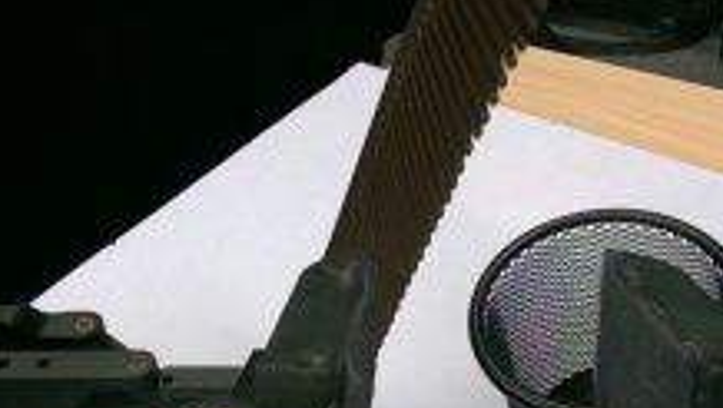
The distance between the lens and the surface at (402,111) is 0.15 m.
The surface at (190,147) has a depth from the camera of 1.37 m.
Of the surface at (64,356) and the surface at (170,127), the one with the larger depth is the surface at (170,127).
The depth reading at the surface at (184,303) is 0.45 m.
